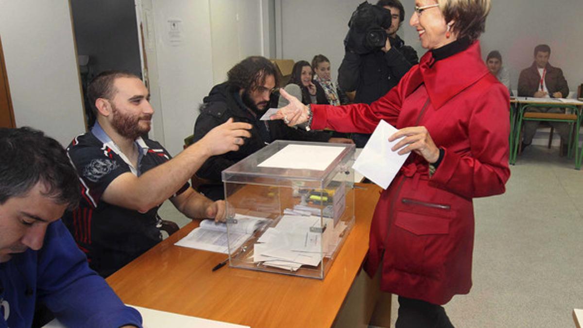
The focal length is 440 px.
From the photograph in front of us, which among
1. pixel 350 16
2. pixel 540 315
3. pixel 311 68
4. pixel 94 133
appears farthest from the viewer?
pixel 350 16

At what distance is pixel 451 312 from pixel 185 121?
356 centimetres

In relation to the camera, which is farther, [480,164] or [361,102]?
[361,102]

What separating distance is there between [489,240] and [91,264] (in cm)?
286

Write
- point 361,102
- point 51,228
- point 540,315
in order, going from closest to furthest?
point 51,228, point 540,315, point 361,102

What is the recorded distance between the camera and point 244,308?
119cm

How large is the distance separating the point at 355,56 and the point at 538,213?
7.71ft

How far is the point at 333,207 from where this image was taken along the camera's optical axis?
4.84 ft

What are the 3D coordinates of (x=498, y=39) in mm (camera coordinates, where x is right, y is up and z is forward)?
(3127, 1884, 6707)

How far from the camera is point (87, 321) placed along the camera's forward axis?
1041 millimetres

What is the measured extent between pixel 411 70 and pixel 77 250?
47.0 inches

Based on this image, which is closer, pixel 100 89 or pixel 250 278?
pixel 250 278

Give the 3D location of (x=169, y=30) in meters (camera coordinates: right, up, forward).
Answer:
(-1.31, 1.43, 4.77)

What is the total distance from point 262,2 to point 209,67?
2.41 metres

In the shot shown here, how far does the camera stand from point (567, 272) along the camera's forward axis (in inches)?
114

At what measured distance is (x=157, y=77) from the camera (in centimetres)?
487

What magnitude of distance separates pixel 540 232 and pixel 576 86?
13.3 feet

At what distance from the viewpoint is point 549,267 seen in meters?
2.96

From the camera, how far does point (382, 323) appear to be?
2.33 m

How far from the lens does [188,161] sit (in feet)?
4.94

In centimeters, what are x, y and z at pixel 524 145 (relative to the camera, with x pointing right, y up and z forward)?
(326, 26, 621)

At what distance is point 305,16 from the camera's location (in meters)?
7.55

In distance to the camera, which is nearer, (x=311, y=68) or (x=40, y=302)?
(x=40, y=302)
